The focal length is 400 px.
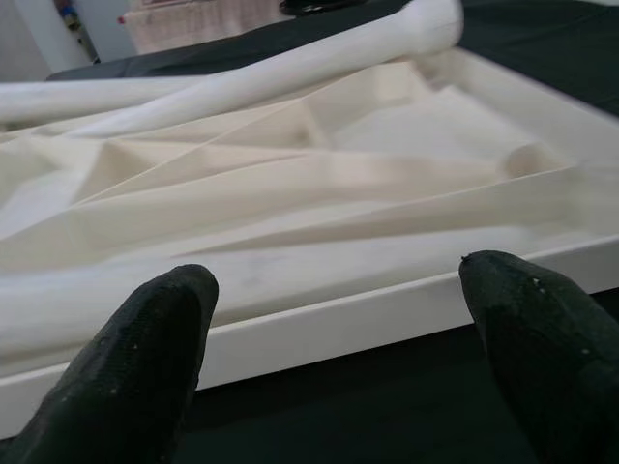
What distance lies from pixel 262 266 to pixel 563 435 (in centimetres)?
11.8

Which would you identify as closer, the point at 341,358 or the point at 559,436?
the point at 559,436

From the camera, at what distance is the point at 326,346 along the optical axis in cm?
13.7

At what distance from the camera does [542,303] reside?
2.78 inches

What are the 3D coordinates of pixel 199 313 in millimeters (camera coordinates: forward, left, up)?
(86, 25, -17)

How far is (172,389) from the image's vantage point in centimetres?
7.2

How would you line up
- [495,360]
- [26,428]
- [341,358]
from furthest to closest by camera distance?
[341,358], [495,360], [26,428]

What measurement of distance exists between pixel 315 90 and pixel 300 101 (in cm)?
3.3

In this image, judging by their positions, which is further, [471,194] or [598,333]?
[471,194]

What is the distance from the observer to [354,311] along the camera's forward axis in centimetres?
13.1

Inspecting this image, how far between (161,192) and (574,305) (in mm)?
192

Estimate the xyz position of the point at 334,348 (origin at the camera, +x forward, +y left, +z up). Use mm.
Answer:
(138, -8, -39)

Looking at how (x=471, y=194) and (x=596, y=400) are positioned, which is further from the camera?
(x=471, y=194)

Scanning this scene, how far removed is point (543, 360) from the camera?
67mm

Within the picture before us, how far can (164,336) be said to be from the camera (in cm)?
7.1

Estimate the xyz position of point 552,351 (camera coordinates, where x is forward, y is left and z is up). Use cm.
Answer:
(6.6, -4.0, -1.9)

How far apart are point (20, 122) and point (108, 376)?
0.390 m

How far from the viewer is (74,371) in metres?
0.061

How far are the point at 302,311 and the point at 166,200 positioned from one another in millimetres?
117

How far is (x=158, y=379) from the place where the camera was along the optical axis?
0.068 meters

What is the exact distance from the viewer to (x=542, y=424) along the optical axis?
6.6cm

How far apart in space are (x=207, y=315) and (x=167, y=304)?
0.018 m

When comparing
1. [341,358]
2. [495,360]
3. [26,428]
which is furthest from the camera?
[341,358]
